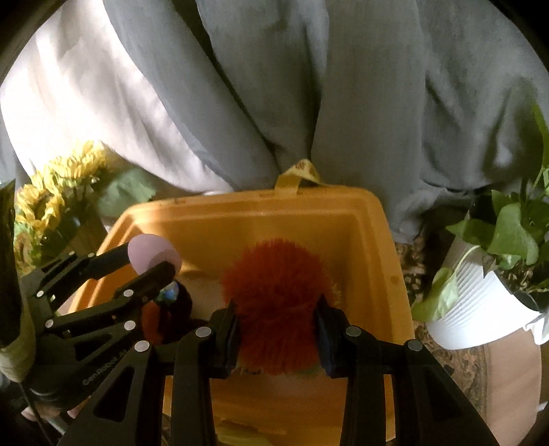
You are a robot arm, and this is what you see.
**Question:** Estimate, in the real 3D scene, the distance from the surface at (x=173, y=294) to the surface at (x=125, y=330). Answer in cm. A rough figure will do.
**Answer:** 10 centimetres

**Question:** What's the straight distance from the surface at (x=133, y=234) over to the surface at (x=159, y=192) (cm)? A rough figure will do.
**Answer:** 7 centimetres

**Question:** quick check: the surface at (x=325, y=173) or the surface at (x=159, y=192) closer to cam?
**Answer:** the surface at (x=325, y=173)

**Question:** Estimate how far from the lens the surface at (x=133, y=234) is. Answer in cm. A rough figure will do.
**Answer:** 22 centimetres

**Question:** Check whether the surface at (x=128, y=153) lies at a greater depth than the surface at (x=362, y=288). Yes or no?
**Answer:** yes

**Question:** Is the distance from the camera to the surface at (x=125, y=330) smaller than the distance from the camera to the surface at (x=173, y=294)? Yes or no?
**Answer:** yes

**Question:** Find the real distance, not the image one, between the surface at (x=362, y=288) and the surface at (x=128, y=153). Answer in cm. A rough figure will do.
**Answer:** 33 centimetres

